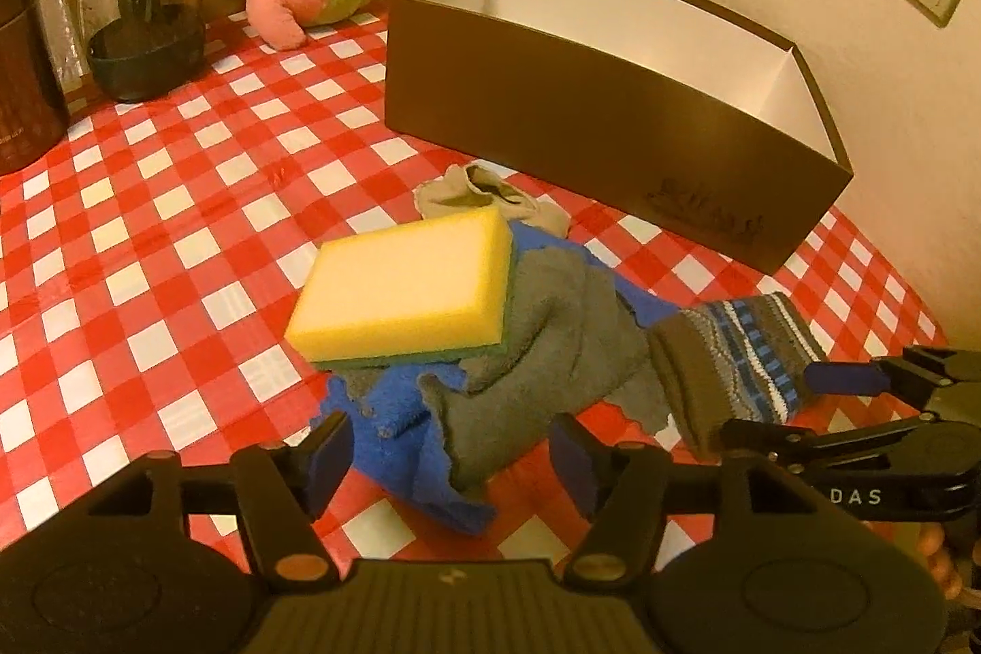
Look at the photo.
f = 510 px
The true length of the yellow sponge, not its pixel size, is 11 centimeters.
